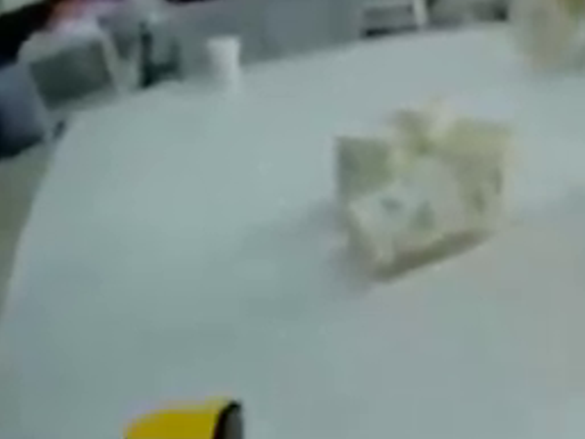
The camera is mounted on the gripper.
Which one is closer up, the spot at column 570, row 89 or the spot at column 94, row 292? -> spot at column 94, row 292
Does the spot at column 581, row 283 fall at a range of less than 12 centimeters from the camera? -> No
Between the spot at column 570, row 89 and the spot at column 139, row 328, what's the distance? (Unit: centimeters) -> 70.5
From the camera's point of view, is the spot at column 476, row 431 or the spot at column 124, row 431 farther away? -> spot at column 124, row 431
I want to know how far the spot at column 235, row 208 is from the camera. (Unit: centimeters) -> 50.2
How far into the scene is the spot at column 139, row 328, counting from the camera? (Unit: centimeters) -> 36.7
